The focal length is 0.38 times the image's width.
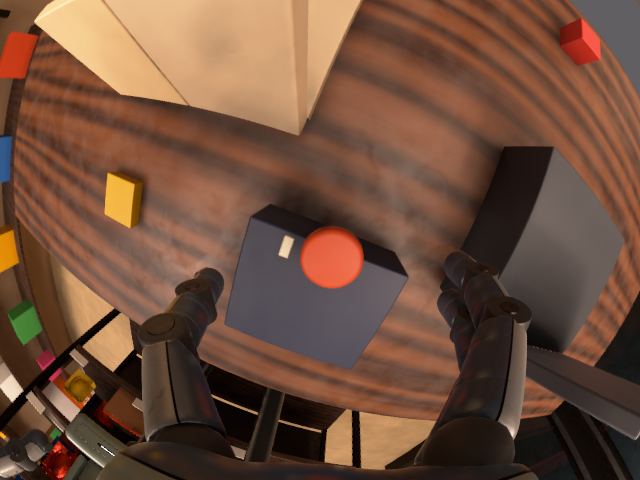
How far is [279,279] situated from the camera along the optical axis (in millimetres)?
203

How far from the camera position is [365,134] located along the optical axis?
0.217 m

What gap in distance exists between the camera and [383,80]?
198mm

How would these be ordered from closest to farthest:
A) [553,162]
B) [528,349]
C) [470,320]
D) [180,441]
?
[180,441] → [470,320] → [553,162] → [528,349]

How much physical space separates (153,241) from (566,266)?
1.578 feet

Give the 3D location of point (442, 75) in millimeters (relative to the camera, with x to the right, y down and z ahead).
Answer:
(124, -167, 189)

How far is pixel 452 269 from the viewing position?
10.9cm

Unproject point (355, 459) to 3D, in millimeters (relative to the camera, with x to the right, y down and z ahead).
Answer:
(175, 1081, 861)

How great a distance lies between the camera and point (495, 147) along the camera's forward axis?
0.205m

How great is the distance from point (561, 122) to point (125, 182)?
557 millimetres

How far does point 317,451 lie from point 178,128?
1921 millimetres

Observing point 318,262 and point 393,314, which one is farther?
point 393,314

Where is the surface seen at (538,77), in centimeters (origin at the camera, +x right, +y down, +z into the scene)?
(26.8, -19.9, 16.7)

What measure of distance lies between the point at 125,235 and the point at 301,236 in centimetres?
27.5

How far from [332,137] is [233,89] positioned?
105 mm

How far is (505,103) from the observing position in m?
0.187

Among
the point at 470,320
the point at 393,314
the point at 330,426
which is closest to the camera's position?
the point at 470,320

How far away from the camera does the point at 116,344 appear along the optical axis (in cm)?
155.6

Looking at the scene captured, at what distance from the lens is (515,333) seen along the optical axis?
49mm

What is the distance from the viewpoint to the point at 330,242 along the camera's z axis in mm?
160

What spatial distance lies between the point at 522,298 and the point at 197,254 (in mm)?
354

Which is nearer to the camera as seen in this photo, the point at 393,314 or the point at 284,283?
the point at 284,283

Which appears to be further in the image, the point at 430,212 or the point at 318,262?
the point at 430,212
